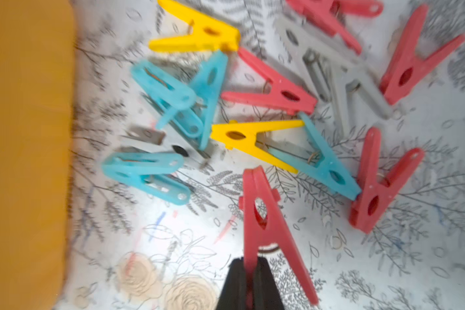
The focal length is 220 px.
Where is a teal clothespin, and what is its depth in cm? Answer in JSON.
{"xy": [141, 170], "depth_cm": 12.6}
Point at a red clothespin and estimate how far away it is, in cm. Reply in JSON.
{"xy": [378, 195], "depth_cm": 12.5}
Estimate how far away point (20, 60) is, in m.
0.106
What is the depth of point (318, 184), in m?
0.139
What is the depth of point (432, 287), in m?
0.135
